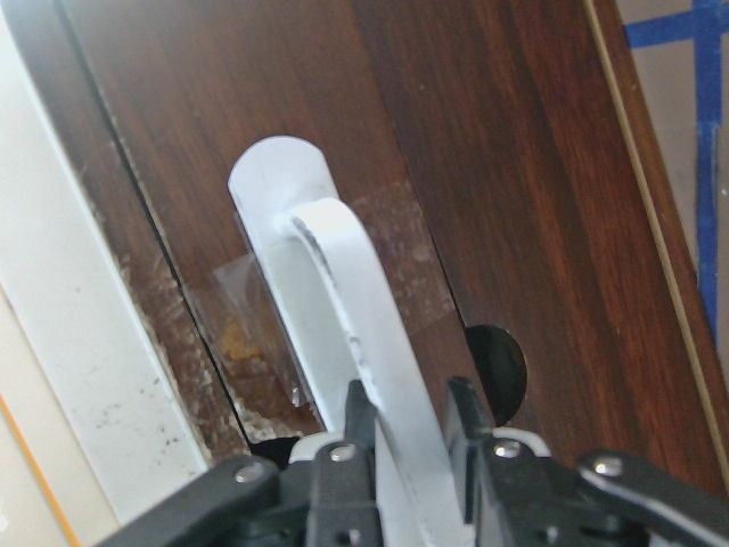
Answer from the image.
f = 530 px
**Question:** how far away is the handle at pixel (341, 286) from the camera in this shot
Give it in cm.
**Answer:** ~12.9 centimeters

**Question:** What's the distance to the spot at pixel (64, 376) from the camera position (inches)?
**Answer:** ~5.8 inches

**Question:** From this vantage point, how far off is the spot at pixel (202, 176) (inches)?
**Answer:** ~5.9 inches

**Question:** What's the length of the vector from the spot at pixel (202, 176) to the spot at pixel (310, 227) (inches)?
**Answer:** ~1.6 inches

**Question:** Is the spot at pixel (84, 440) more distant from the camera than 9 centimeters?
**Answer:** Yes

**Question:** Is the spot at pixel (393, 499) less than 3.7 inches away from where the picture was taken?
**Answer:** No

